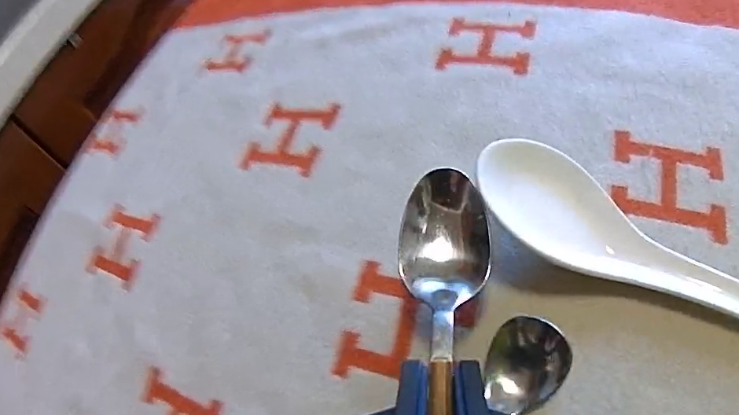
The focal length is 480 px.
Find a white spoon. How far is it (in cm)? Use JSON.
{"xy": [534, 188], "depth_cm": 16.0}
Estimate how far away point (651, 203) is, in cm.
16.6
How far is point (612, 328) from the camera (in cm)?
14.8
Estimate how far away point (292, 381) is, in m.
0.165
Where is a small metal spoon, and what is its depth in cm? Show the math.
Pixel: (530, 354)
Edges: (488, 353), (564, 380)
Span in pixels = √((564 − 488)² + (380 − 353)²) = 81 px
Physical span ≈ 2.5 cm
Depth = focal length × physical span / span in pixels = 480 × 2.5 / 81 = 14.8 cm
